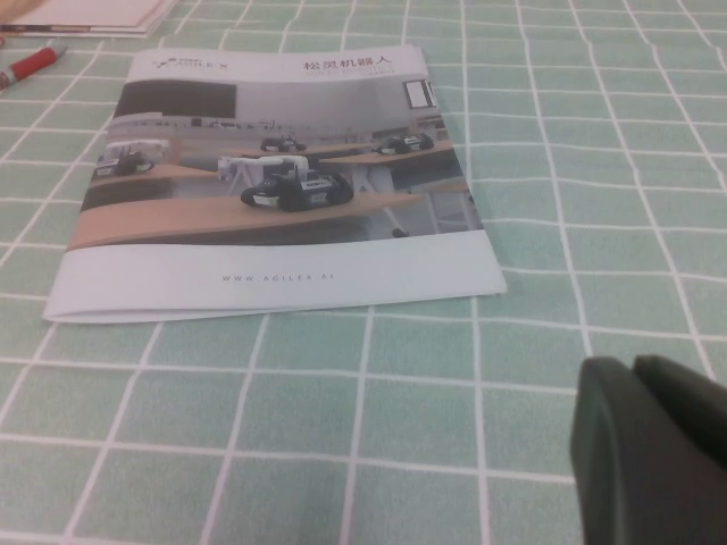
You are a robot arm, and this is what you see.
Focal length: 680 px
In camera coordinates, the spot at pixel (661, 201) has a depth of 15 inches.
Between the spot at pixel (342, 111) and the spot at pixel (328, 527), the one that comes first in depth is the spot at pixel (328, 527).
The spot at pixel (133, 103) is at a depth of 18 inches.
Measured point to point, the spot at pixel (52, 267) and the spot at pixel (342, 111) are 8 inches apart.
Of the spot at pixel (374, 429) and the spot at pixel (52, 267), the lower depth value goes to the spot at pixel (374, 429).
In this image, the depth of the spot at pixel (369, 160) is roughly 16 inches.
